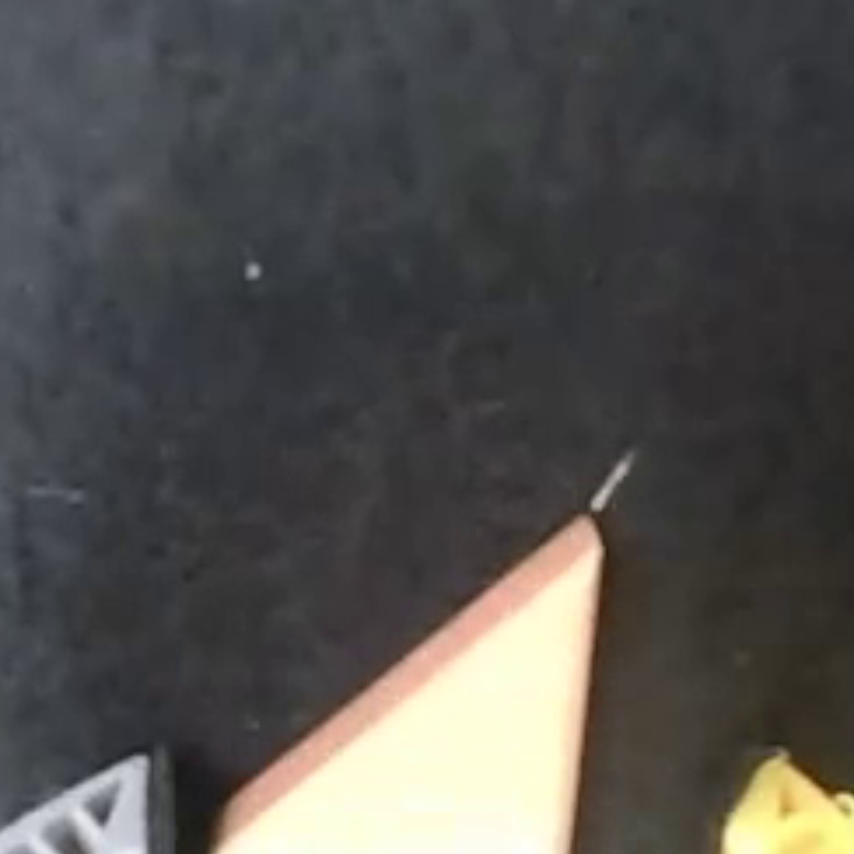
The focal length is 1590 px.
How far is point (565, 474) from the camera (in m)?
0.10
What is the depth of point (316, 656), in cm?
10.9
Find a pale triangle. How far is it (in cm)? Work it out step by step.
Position in the image: (435, 831)
Opposite edges: (228, 803), (569, 841)
Size in the image = √((569 - 228)² + (841 - 803)²) = 343 px
Actual size ≈ 2.4 cm
Depth = focal length × actual size / size in the image = 1590 × 2.4 / 343 = 11.1 cm
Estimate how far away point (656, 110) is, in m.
0.09
